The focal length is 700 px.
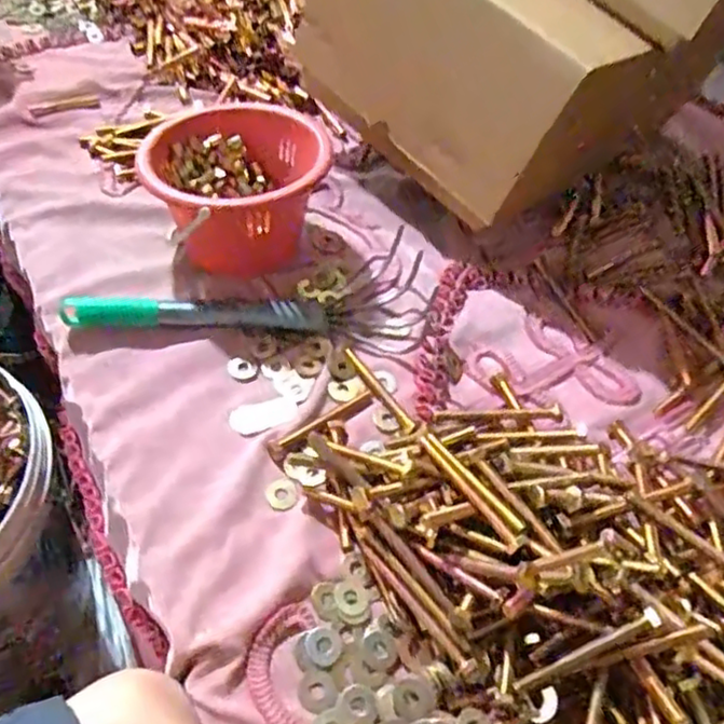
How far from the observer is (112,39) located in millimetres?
926

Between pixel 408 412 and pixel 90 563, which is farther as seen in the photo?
pixel 90 563

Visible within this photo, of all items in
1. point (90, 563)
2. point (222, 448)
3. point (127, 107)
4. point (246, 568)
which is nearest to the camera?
point (246, 568)

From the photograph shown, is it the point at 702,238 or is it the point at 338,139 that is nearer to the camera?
the point at 702,238

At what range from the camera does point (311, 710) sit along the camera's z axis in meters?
0.463

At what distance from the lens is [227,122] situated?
0.689 meters

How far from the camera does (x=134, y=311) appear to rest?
2.038 feet

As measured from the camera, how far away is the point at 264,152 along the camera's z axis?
0.718m

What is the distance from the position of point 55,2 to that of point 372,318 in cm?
72.6

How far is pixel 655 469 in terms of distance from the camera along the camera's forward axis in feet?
1.856

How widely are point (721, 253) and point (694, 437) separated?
23.9 cm

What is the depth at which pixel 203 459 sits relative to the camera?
0.560 m

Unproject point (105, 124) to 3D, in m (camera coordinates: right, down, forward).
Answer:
(-0.314, -0.290, 0.822)

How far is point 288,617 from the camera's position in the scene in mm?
493

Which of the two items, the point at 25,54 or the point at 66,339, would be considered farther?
the point at 25,54

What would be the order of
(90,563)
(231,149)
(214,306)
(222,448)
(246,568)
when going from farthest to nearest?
(90,563)
(231,149)
(214,306)
(222,448)
(246,568)

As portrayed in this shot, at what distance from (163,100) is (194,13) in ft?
0.440

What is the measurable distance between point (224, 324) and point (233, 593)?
0.250 m

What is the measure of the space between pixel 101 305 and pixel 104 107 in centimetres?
34.2

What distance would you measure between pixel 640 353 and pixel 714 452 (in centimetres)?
10.7

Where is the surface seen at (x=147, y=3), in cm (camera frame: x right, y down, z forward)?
(-30.1, -50.1, 94.5)

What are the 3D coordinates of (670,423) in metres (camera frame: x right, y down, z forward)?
(0.266, 0.053, 0.638)

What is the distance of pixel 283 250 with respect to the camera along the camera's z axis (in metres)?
0.676
